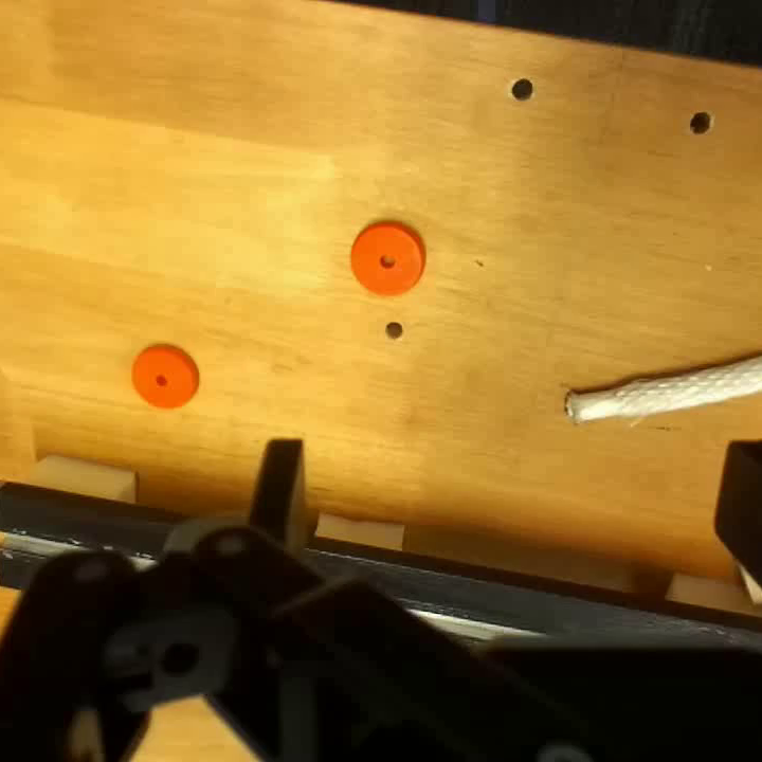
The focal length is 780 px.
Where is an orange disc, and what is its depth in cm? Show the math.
Pixel: (389, 250)
Endpoints: (351, 258), (423, 258)
Size in pixels = 423 − 351 = 72 px
Actual size ≈ 3.6 cm
Distance = focal length × actual size / size in pixels = 780 × 3.6 / 72 = 39.0 cm
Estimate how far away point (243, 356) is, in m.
0.434
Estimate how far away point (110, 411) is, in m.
0.463
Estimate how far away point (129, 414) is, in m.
0.462
